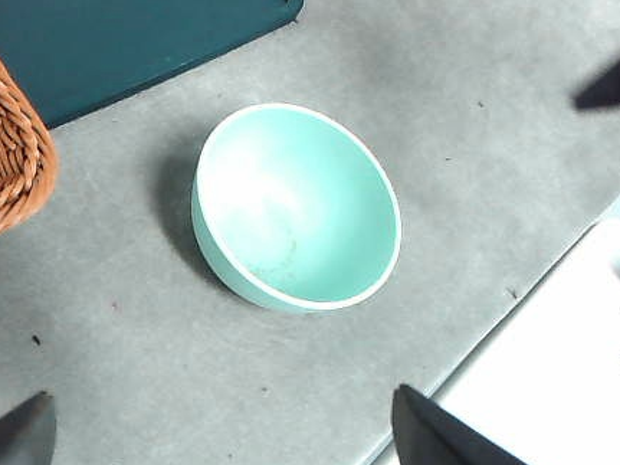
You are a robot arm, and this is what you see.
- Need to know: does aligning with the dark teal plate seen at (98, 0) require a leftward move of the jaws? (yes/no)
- Yes
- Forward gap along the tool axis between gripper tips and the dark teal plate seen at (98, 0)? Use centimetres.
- 33.4 centimetres
